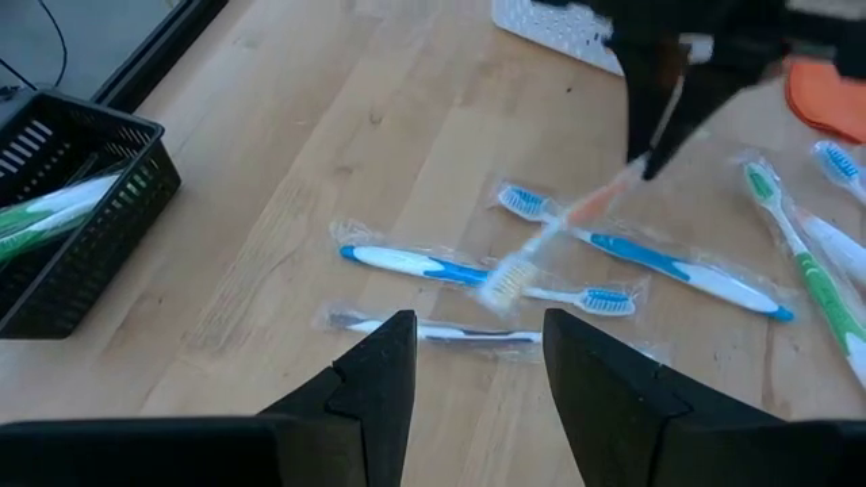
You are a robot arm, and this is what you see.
Tell me, which is farther from the gripper's fingertips: the green toothbrush at (809, 265) or the white toothbrush at (531, 204)? Answer in JSON.

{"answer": "green toothbrush"}

in the frame, does the black basket at (71, 140) sit left or right of the green toothbrush at (809, 265)? Answer in JSON.

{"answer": "left"}

The black basket at (71, 140) remains still. In the picture, must the green toothbrush at (809, 265) travel down or up to get to it? Answer in JSON.

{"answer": "up"}

i'm wondering: would 0.1 m forward leave the fingertips short of the black basket at (71, 140)? Answer in JSON.

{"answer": true}

